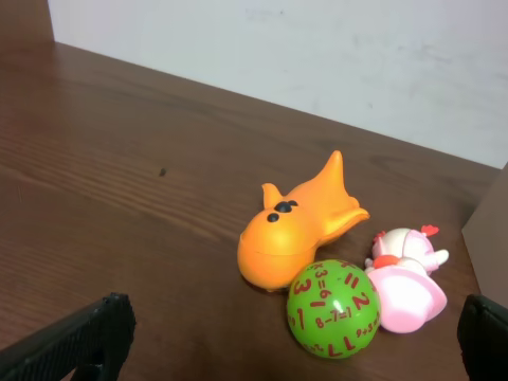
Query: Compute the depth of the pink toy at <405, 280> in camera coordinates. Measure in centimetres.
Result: 25.3 centimetres
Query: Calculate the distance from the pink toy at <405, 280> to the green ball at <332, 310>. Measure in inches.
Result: 2.8 inches
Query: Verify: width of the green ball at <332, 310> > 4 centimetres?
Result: yes
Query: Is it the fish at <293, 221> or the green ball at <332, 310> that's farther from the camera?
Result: the fish
